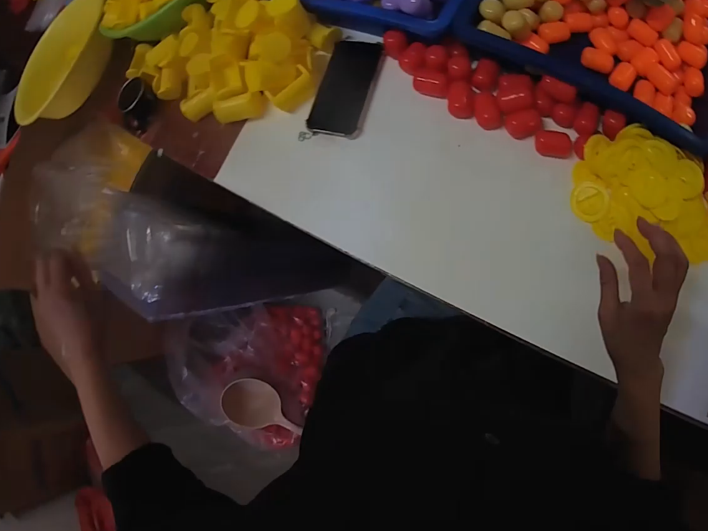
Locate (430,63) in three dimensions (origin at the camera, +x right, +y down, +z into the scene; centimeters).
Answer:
(9.0, -25.7, 43.2)

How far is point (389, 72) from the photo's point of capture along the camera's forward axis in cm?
47.5

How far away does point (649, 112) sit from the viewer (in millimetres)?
339

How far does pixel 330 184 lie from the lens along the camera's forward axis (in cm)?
48.7

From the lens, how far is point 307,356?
43.03 inches

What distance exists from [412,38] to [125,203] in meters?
0.494

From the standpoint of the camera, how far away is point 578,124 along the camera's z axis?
0.394 metres

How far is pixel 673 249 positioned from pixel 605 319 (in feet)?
0.287

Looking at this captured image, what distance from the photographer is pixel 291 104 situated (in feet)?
1.613

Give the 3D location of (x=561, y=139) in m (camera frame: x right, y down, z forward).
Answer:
(0.247, -0.155, 0.397)

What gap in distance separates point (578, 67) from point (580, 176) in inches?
6.40

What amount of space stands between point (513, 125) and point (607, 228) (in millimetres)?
173

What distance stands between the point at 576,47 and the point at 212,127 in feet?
1.841

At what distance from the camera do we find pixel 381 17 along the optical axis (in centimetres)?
41.1

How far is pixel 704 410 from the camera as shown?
34.1cm

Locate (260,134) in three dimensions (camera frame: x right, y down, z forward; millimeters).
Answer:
(-136, -181, 507)

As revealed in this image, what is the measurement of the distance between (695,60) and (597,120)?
19.4 centimetres

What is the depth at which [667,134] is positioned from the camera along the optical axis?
0.334m
